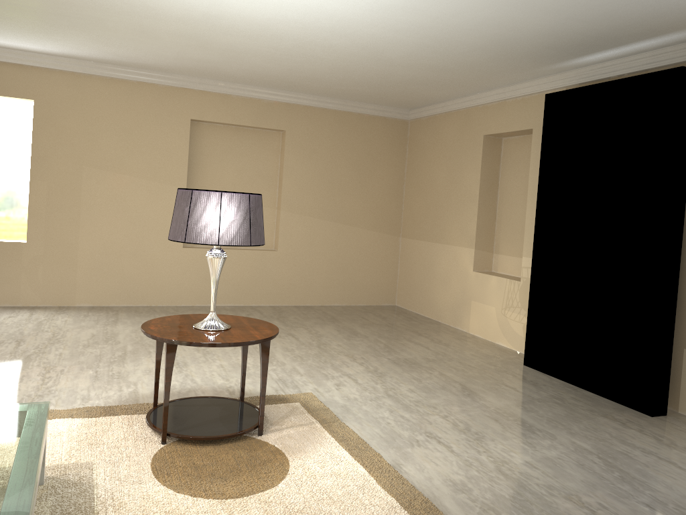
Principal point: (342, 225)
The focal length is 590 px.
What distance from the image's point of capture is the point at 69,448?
8.50 ft

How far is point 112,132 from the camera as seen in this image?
5.84 metres

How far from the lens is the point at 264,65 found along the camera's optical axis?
5324mm

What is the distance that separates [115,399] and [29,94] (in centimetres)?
354

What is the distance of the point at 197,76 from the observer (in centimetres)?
606

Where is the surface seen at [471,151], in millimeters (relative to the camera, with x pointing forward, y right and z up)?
(5949, 1293, 746)

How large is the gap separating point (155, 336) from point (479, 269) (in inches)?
152

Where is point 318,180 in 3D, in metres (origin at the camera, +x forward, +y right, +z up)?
(6.72, -0.28, 0.52)

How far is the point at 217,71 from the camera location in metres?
5.73

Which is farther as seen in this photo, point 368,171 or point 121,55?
point 368,171

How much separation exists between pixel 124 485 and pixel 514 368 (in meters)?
3.15

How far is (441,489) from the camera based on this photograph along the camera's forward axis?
8.20ft

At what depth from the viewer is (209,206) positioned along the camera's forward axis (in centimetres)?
275

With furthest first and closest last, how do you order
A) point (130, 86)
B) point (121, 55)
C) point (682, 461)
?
point (130, 86) → point (121, 55) → point (682, 461)

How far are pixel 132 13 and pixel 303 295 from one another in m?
3.64

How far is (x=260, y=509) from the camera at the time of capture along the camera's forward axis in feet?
7.22

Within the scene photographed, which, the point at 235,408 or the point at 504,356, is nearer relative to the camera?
the point at 235,408

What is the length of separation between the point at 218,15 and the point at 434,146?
10.7 feet

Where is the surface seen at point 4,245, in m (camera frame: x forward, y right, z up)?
(5.53, -3.16, -0.18)

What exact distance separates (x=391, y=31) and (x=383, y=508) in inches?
118

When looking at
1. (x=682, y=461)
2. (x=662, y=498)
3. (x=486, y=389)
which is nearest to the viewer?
(x=662, y=498)

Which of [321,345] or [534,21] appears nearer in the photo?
[534,21]

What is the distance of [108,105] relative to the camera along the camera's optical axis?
581cm
